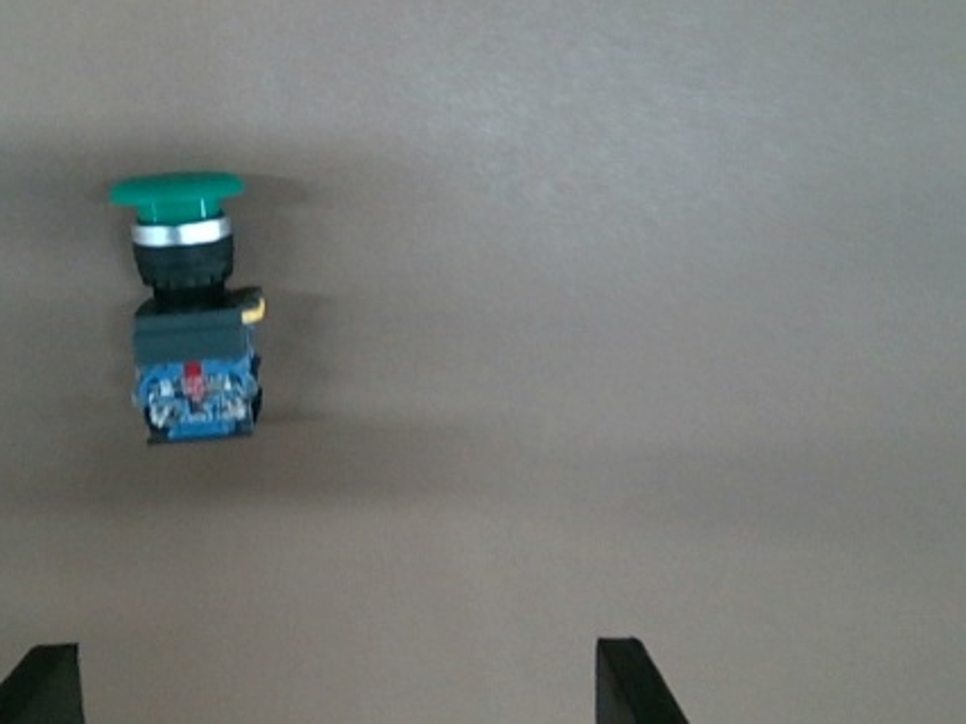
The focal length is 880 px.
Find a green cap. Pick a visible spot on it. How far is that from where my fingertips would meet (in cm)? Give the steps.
Where the fingertips would meet: at (339, 657), depth: about 16.4 cm
Green cap: at (168, 197), depth: about 24.3 cm
Ahead = object depth - fingertip depth = 24.3 - 16.4 = 7.9 cm
Right of the fingertips: about -5.3 cm
Down from the fingertips: about -9.9 cm
Straight-line distance = sqrt(ahead^2 + right^2 + down^2) = sqrt(7.9^2 + (-5.3)^2 + (-9.9)^2) = 13.7 cm
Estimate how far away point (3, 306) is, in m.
0.280
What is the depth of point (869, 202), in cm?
28.1
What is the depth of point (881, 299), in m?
0.288
